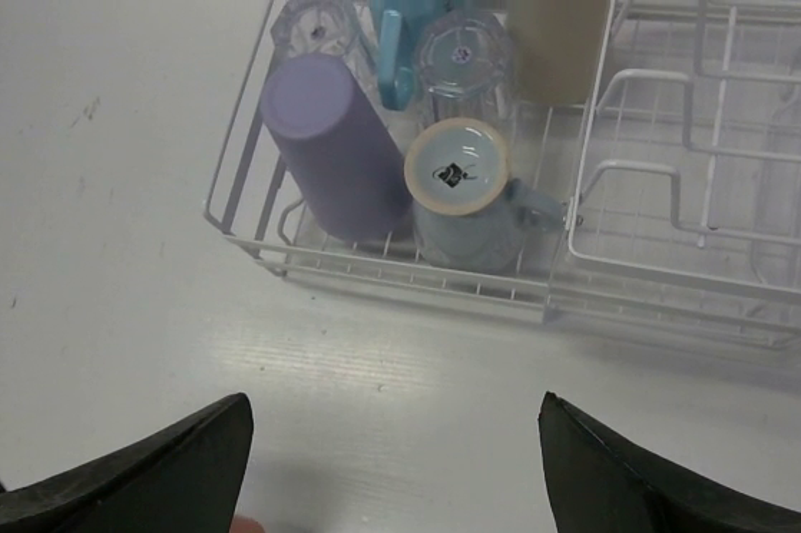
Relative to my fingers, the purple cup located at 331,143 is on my left.
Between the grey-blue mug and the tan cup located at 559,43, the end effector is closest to the grey-blue mug.
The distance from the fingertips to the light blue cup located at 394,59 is 33.9 cm.
